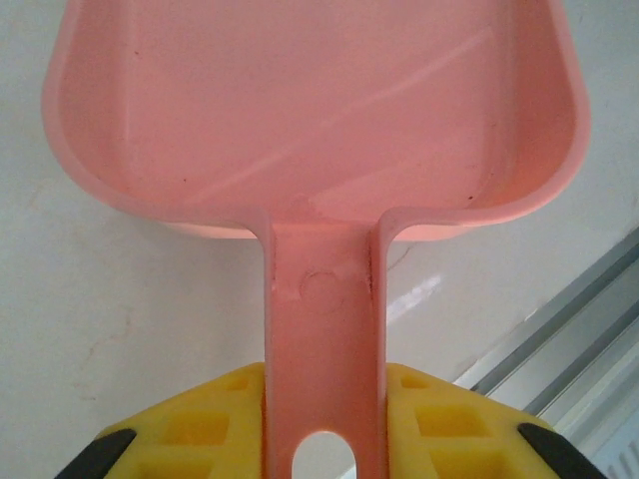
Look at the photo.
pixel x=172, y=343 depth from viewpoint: 15.6 centimeters
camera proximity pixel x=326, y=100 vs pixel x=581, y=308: pixel x=326, y=100
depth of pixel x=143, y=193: 11.7 centimeters
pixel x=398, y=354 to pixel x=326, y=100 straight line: 12.3 centimeters
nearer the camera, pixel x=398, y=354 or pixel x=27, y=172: pixel x=27, y=172
